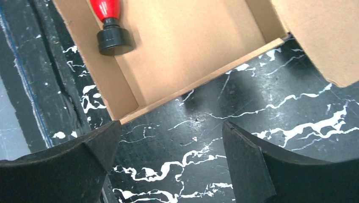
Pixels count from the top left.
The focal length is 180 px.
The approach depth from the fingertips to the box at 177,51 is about 114 mm.
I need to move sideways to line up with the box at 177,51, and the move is 7 mm right.
